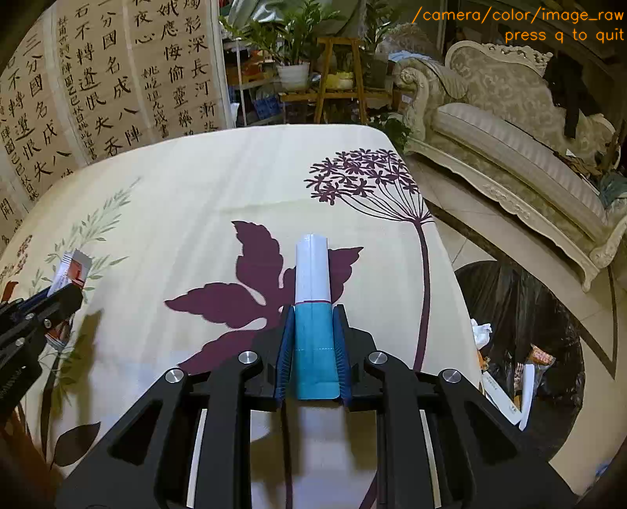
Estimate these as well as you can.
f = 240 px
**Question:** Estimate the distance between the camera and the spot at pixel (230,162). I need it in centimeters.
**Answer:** approximately 24.6cm

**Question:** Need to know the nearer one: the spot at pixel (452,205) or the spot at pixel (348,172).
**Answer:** the spot at pixel (348,172)

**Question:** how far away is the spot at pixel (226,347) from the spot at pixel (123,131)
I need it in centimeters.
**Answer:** approximately 94.1cm

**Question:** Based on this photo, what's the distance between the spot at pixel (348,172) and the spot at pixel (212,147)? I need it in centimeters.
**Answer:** approximately 18.9cm

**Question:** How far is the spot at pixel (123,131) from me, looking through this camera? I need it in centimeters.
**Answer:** approximately 58.8cm

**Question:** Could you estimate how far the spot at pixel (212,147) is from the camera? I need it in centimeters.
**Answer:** approximately 27.9cm

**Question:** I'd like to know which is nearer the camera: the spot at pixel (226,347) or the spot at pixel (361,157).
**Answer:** the spot at pixel (226,347)

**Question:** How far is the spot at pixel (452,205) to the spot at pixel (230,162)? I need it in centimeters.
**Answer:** approximately 129.0cm

